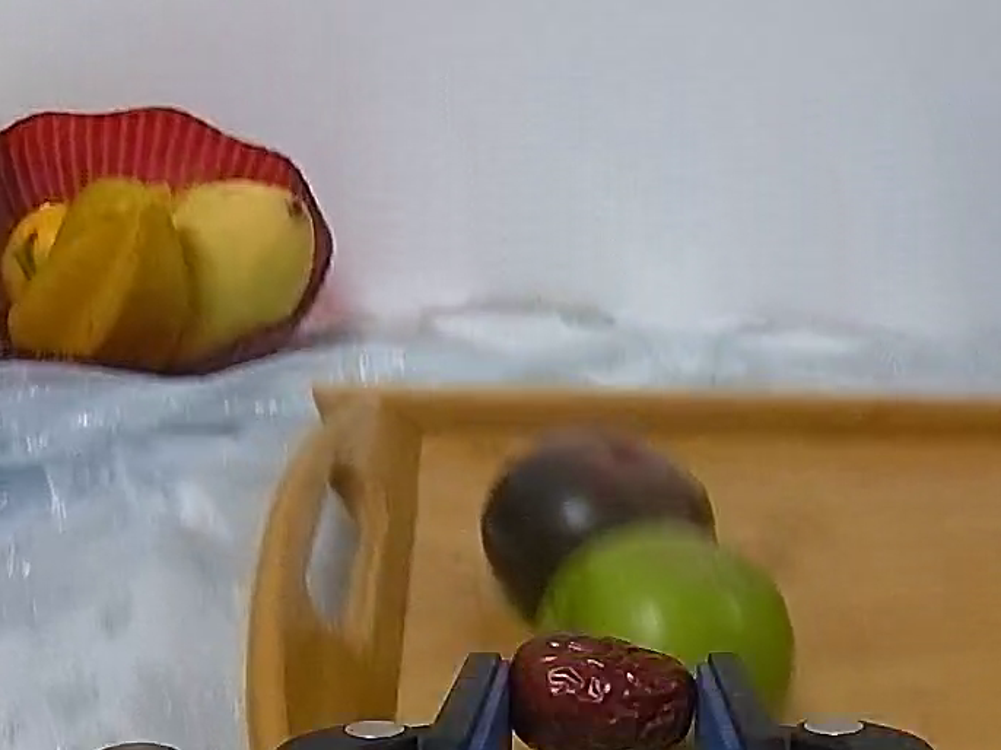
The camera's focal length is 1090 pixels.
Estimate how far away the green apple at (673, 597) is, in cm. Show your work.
Physical size ≈ 5.3 cm
Edge pixels: (566, 559), (793, 640)
Size in pixels = √((793 - 566)² + (640 - 559)²) = 241 px
Depth = focal length · physical size / size in pixels = 1090 · 5.3 / 241 = 24.0 cm
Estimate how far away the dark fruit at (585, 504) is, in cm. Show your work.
Physical size ≈ 5.9 cm
Edge pixels: (486, 554), (673, 461)
Size in pixels = √((673 - 486)² + (554 - 461)²) = 209 px
Depth = focal length · physical size / size in pixels = 1090 · 5.9 / 209 = 30.8 cm
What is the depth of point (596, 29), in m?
0.661
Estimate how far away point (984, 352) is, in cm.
66.6
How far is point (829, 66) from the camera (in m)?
0.687
